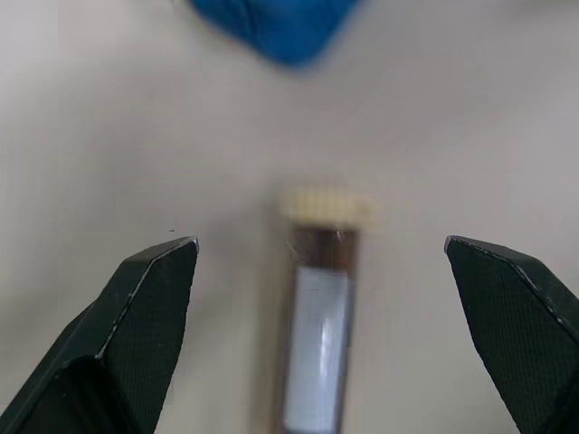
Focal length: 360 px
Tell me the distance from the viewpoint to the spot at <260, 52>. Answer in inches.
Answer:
6.6 inches
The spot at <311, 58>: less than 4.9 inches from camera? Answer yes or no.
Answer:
no
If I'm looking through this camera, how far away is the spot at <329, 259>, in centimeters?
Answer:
13.5 centimeters
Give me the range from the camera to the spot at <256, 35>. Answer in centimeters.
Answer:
16.2 centimeters
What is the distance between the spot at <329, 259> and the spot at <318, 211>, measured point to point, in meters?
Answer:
0.018 meters
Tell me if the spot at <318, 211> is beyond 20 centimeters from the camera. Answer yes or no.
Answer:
no
